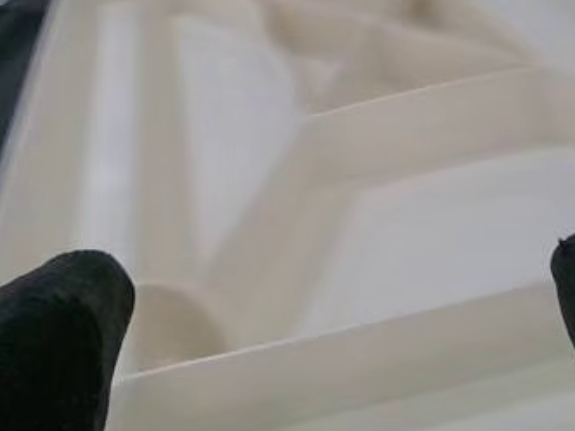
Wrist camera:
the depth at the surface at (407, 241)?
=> around 9.7 in
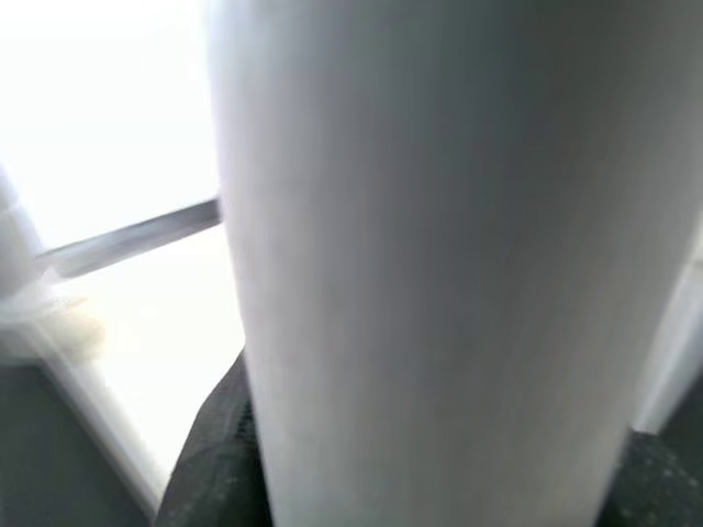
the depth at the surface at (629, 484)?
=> around 2.5 in
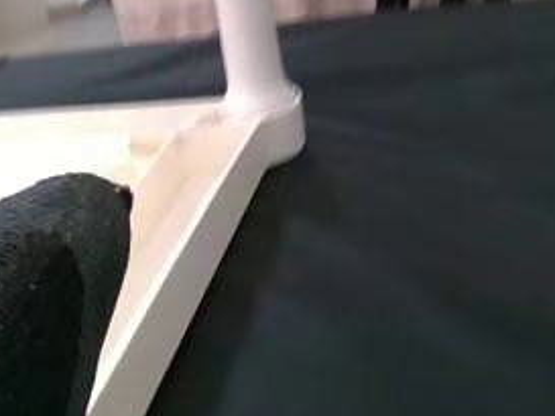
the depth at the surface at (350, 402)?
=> around 12.6 in
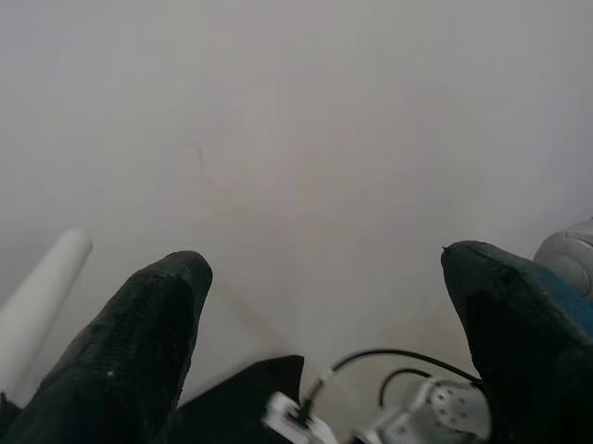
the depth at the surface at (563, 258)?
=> around 12.6 in
